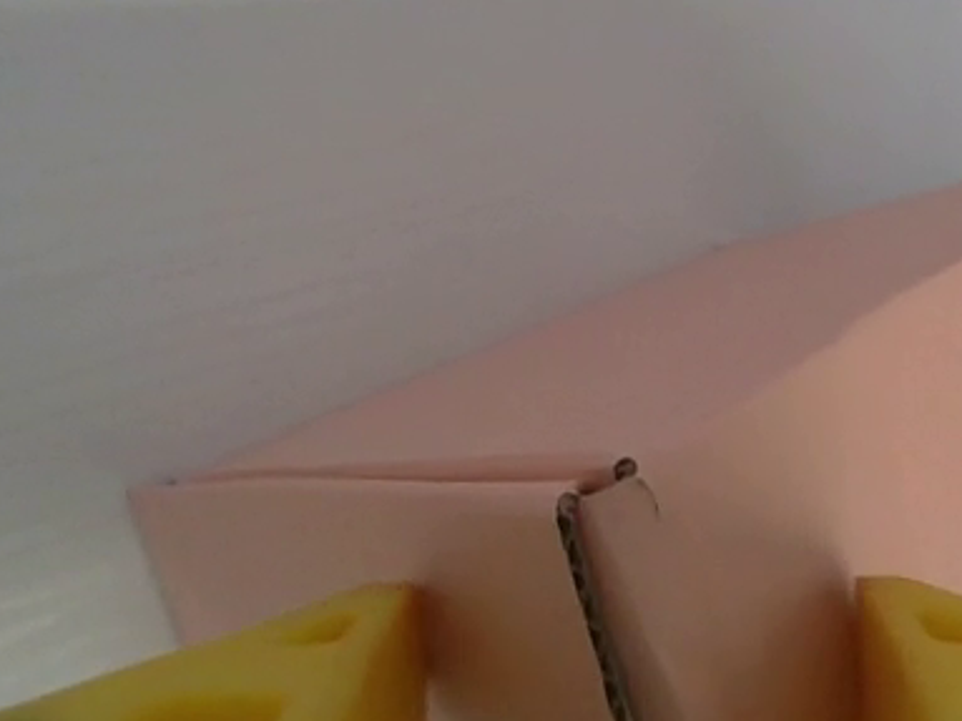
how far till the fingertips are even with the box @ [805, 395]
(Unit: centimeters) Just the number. 1.2
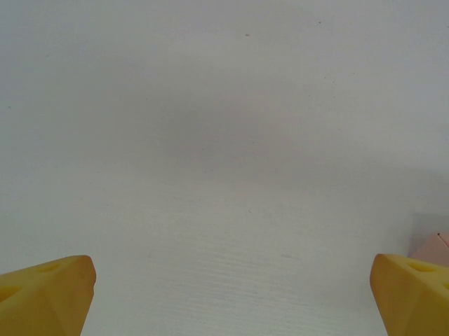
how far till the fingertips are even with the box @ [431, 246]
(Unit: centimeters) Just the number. 12.5
